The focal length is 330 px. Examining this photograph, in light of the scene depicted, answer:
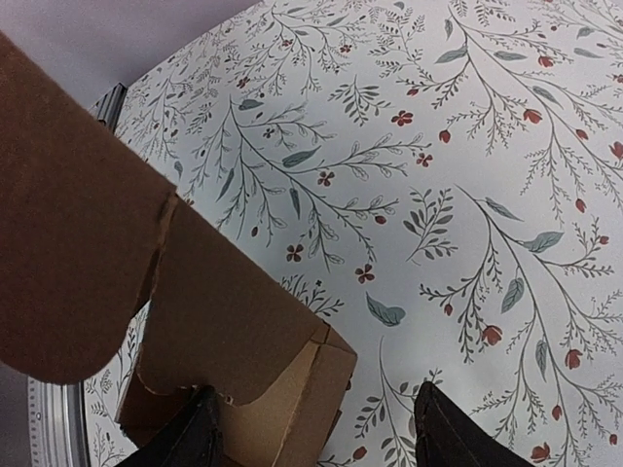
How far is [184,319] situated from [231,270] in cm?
1.7

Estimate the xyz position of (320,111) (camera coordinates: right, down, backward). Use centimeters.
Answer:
(0.7, -10.8, -28.7)

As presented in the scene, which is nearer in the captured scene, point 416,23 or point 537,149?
point 537,149

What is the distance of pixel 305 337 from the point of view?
135 mm

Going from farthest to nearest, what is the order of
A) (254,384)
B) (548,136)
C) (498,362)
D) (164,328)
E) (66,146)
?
(548,136)
(498,362)
(254,384)
(164,328)
(66,146)

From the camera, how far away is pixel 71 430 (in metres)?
0.255

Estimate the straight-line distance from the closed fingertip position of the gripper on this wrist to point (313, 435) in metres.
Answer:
0.080

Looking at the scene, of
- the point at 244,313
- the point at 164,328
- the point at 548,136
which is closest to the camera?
the point at 164,328

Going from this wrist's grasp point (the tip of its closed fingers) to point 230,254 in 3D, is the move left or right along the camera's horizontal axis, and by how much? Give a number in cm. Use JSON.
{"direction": "left", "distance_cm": 2.2}

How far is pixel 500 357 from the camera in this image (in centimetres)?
15.6

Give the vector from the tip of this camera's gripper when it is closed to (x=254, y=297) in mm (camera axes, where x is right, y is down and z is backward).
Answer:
(-18, -33, -2)

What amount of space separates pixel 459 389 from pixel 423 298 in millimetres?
59

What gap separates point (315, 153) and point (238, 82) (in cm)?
17.6

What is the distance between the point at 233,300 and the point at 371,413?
0.133m

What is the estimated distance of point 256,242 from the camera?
25.3cm

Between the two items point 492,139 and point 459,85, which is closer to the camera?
point 492,139

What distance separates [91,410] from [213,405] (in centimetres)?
28.4

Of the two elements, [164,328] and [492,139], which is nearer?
[164,328]

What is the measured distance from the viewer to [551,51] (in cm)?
21.7

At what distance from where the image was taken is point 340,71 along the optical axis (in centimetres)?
30.1

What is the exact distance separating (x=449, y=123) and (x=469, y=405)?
196 millimetres

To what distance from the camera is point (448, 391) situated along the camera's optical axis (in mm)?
160

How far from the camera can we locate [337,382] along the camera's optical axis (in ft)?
0.528

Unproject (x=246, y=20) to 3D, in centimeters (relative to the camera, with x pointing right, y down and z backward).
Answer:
(-10.4, -33.1, -44.5)

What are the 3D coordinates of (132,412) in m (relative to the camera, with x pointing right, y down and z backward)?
(-0.112, 0.112, -0.165)

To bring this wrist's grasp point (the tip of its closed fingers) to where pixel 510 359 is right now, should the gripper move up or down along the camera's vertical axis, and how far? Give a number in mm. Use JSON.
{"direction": "down", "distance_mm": 19}

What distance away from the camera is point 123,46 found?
50.2cm
